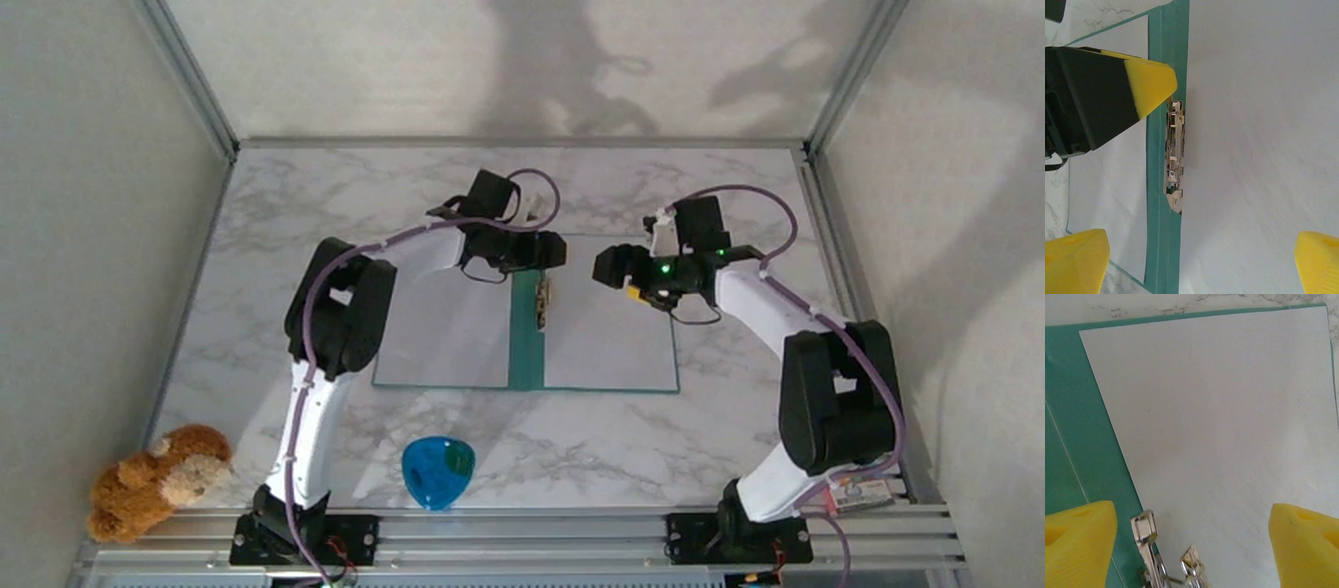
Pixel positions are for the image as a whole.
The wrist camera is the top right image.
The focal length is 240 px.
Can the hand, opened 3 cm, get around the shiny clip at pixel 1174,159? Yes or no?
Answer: Yes
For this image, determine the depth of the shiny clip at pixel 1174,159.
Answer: 21.0 cm
